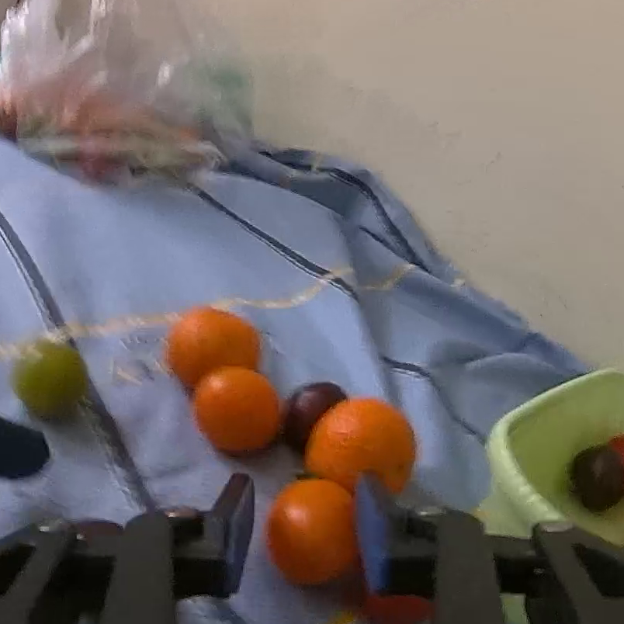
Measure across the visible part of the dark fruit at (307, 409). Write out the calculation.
Actual size ~ 2.7 cm
Endpoints: (284, 441), (329, 382)
Size in the image = sqrt((329 - 284)**2 + (441 - 382)**2) = 74 px
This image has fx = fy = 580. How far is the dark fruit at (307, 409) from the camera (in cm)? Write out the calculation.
Depth = focal length * actual size / size in the image = 580 * 2.7 / 74 = 21.2 cm
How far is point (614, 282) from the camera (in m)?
0.32
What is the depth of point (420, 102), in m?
0.38
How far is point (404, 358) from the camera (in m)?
0.30
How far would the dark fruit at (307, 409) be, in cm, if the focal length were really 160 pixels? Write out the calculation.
Depth = focal length * actual size / size in the image = 160 * 2.7 / 74 = 5.8 cm
